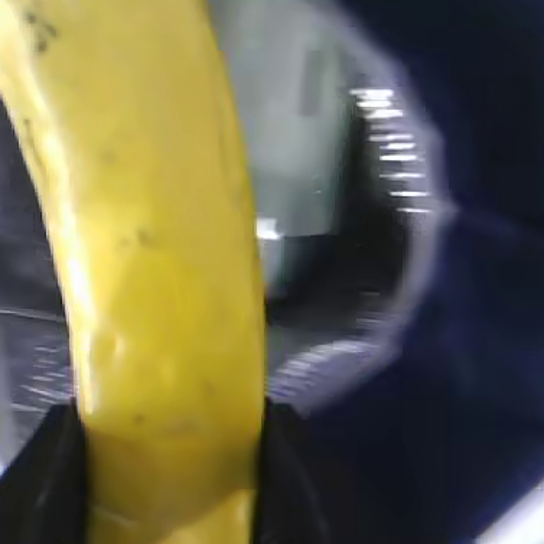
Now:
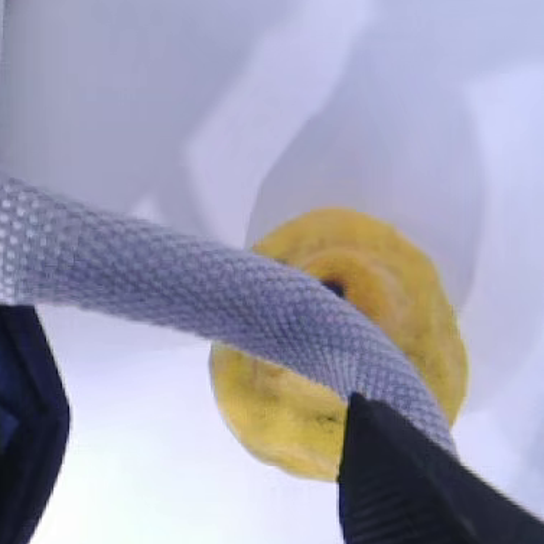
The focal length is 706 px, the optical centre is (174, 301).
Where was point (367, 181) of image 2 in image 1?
out of view
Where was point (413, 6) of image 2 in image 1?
out of view
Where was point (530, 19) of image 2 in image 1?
out of view
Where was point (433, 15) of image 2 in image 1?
out of view
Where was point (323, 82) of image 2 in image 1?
out of view
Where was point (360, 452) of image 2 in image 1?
on the gripper
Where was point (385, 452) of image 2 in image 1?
on the gripper
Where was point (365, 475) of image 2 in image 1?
on the gripper
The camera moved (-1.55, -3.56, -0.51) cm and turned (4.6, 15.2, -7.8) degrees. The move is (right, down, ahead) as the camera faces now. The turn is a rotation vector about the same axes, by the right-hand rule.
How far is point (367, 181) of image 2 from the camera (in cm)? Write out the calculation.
Match in image 1: out of view, so can't triangulate
Estimated depth ≈ 24.5 cm
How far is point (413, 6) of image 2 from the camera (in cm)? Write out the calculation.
Match in image 1: out of view, so can't triangulate
Estimated depth ≈ 24.1 cm
